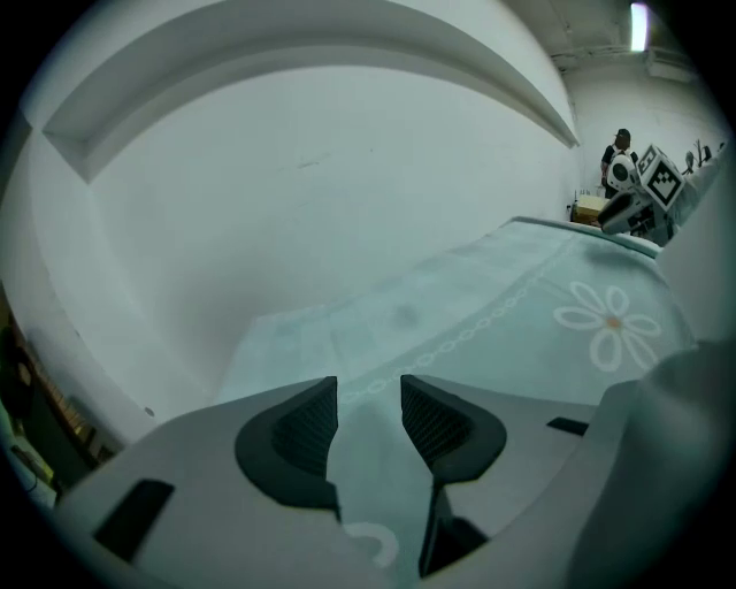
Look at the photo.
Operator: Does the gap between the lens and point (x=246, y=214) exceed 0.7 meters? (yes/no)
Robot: no
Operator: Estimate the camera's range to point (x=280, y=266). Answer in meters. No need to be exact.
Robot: 0.39 meters
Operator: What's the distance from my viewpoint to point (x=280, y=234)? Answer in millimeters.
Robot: 367 millimeters
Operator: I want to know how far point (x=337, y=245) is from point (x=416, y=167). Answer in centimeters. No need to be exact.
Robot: 35 centimeters
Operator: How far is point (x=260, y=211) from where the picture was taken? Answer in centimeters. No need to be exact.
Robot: 33 centimeters
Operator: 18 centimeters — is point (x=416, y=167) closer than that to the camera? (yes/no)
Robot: no
